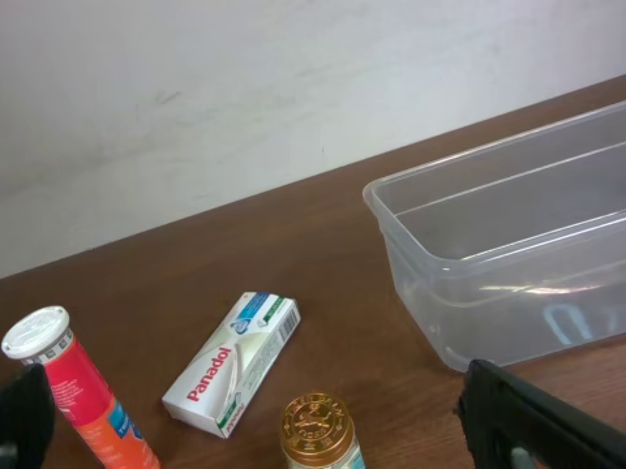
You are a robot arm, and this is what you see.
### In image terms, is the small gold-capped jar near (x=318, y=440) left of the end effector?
no

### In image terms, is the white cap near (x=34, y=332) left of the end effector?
yes

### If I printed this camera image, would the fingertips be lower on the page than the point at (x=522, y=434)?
no

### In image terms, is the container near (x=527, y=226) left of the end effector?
no

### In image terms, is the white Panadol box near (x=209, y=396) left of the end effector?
yes

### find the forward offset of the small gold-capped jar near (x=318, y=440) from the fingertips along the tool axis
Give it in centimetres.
7.0 centimetres

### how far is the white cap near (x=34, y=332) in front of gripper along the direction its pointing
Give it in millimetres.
90 millimetres

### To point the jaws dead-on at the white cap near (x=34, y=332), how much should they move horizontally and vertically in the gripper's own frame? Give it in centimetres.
left 10.8 centimetres, then down 5.9 centimetres

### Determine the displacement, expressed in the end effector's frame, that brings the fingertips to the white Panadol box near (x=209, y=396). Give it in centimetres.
left 3.5 centimetres, then down 15.3 centimetres, then forward 13.9 centimetres

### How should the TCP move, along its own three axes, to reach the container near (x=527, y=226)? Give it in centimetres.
right 22.6 centimetres, then down 7.8 centimetres, then forward 25.4 centimetres

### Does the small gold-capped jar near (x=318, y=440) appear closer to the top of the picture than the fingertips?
no

